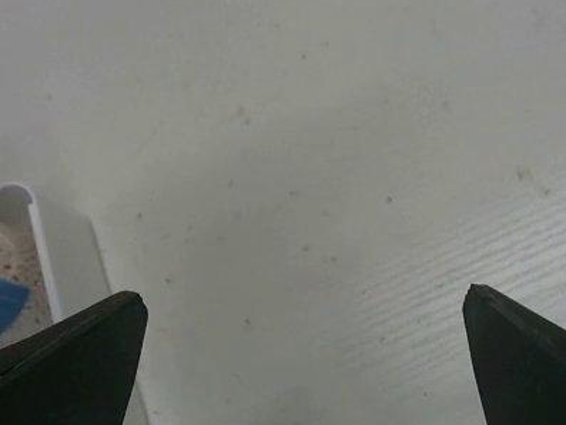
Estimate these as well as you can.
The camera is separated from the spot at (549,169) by 9.6 in.
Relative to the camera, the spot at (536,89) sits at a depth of 10.1 in.
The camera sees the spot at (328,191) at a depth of 10.8 in.
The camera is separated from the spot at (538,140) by 9.8 in.
